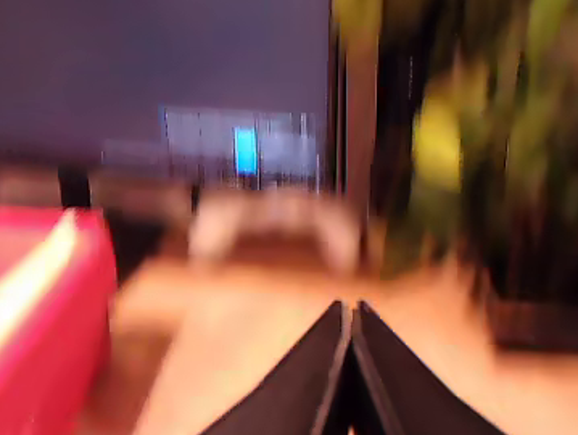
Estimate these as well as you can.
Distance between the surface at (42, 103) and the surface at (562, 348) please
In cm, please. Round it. 43
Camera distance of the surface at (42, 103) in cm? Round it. 57
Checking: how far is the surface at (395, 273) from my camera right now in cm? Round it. 63
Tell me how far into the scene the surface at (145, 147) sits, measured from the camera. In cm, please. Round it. 56
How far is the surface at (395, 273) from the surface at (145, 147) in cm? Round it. 23
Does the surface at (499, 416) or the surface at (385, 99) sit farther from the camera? surface at (385, 99)
